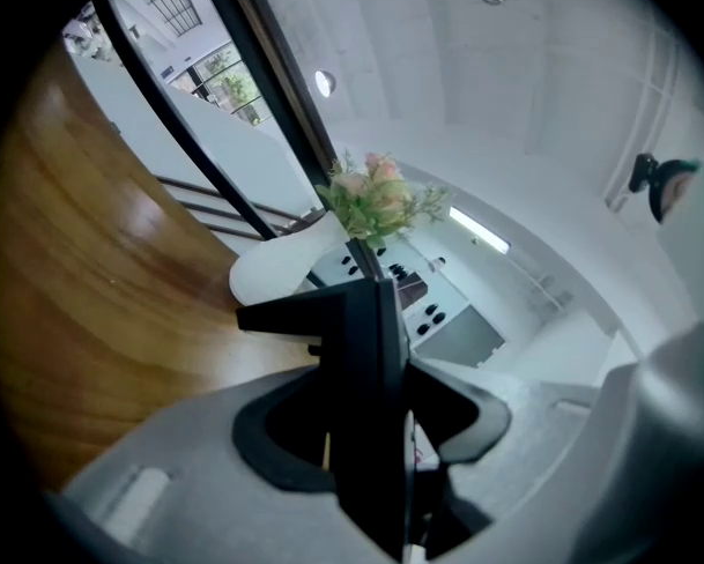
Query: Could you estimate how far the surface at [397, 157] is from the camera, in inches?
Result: 83.8 in.
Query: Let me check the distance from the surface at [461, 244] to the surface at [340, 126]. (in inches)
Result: 148.5 in.
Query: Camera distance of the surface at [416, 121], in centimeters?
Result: 241.8 cm.
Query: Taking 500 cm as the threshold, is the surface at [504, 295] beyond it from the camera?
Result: No.
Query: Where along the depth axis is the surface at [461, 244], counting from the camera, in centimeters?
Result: 333.5 cm.
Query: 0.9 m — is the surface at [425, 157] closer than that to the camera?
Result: No.
